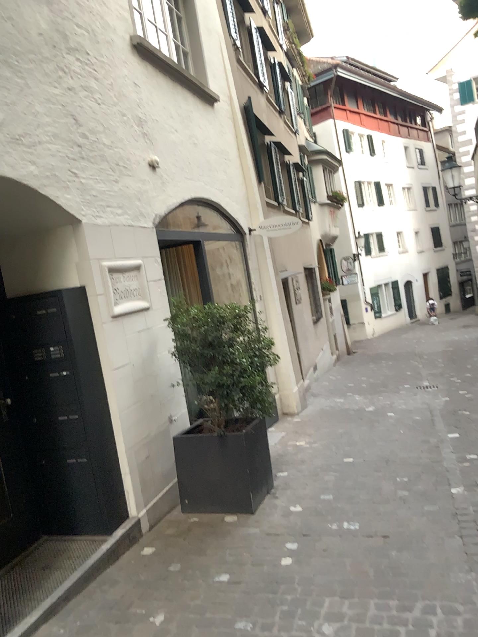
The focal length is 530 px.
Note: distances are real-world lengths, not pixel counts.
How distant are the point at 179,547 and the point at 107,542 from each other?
473 millimetres

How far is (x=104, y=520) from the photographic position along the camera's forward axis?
3.63 metres

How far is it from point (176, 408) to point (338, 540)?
1.89m

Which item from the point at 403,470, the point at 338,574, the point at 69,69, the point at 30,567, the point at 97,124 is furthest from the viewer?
the point at 403,470

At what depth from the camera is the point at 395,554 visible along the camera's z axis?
3.06 meters

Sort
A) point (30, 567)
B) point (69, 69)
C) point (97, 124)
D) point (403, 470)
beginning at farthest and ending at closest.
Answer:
1. point (403, 470)
2. point (97, 124)
3. point (69, 69)
4. point (30, 567)

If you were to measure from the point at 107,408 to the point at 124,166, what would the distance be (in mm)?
1952

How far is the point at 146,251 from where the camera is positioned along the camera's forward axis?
4504 millimetres

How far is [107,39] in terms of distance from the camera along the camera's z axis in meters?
4.30

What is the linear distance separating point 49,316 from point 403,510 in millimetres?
2760

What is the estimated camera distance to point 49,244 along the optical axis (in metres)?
3.69

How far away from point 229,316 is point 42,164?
1678 millimetres

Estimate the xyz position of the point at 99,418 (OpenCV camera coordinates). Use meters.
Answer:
(-0.97, 0.70, 3.65)

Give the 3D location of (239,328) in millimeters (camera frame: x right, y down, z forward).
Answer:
(-7, 92, 4129)

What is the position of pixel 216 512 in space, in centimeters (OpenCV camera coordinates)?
(-18, 148, 402)

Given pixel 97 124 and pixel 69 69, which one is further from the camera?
pixel 97 124

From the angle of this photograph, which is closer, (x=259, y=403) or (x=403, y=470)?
(x=259, y=403)

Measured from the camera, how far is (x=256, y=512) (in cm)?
395

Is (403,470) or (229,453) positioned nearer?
(229,453)

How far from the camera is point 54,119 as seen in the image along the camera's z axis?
3465mm

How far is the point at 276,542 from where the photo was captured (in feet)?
11.2

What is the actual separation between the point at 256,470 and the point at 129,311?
160 cm

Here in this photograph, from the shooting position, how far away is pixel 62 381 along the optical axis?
11.7ft
